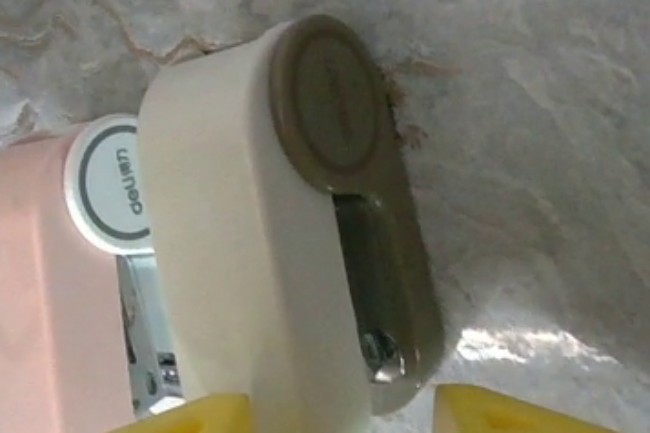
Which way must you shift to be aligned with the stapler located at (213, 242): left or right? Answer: Left.
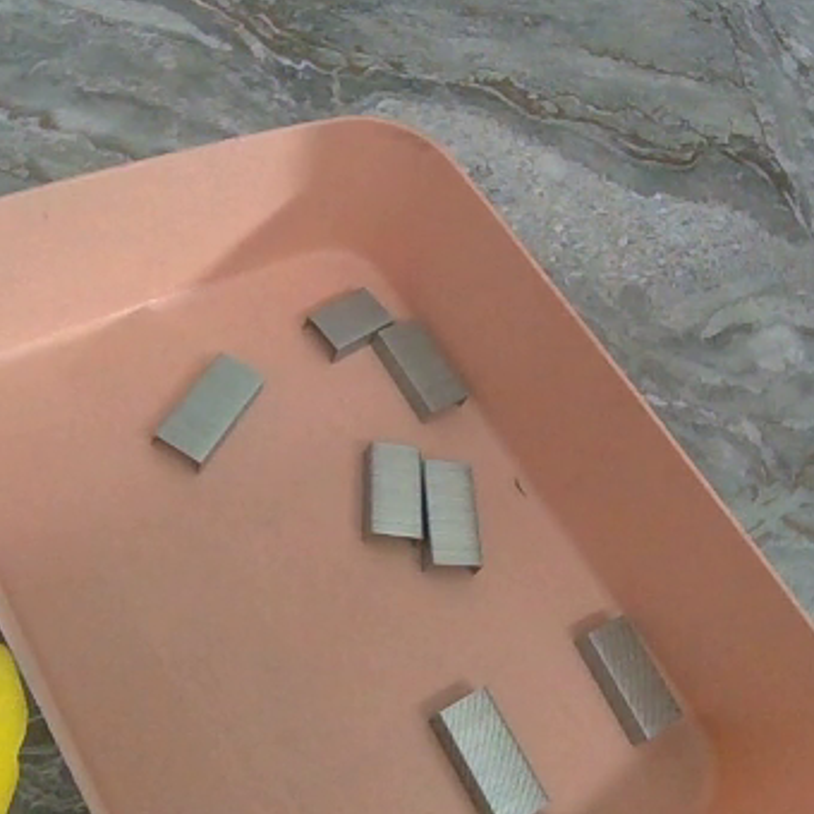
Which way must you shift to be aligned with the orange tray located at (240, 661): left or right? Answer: Left.
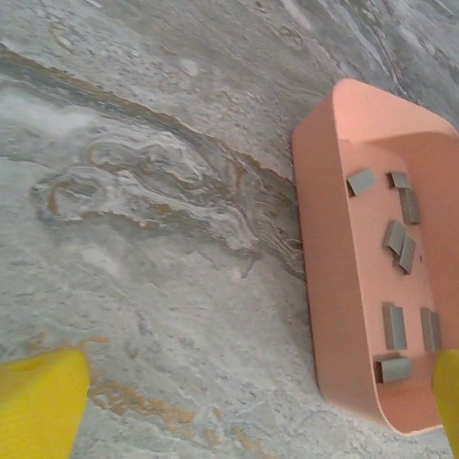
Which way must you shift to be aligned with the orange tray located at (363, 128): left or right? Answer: Right.
